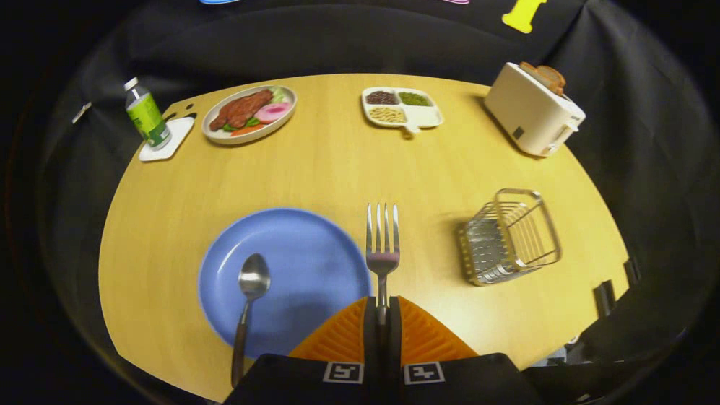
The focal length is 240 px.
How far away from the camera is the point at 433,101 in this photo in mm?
495

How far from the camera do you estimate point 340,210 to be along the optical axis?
1.023 ft

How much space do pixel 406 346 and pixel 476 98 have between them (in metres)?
0.668

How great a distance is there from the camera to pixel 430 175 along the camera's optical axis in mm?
355

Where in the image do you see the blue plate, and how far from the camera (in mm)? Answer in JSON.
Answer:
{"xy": [308, 250], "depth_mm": 266}

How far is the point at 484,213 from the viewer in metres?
0.251

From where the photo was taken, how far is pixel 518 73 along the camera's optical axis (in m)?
0.330

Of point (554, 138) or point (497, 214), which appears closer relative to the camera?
point (497, 214)

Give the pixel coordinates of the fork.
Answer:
[382,242]

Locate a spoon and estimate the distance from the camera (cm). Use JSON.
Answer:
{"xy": [251, 292], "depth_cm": 23.2}

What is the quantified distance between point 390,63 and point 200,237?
67.1cm

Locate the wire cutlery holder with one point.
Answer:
(510, 237)

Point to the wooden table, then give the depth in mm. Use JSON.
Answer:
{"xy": [323, 162], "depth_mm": 359}

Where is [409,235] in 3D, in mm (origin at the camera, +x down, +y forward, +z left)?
(49, 295, -63)

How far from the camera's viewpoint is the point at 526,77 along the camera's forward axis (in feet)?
1.030

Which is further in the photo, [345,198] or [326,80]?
[326,80]

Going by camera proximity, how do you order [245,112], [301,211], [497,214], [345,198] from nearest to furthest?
[497,214] < [301,211] < [345,198] < [245,112]

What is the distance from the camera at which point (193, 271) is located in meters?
0.249

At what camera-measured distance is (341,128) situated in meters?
0.410

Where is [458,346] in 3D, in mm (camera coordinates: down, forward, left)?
(70, 76, -40)

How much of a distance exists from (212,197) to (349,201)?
8.47 inches

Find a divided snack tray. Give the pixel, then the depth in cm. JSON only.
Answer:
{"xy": [401, 109], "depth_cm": 43.6}

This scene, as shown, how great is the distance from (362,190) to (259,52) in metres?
0.537
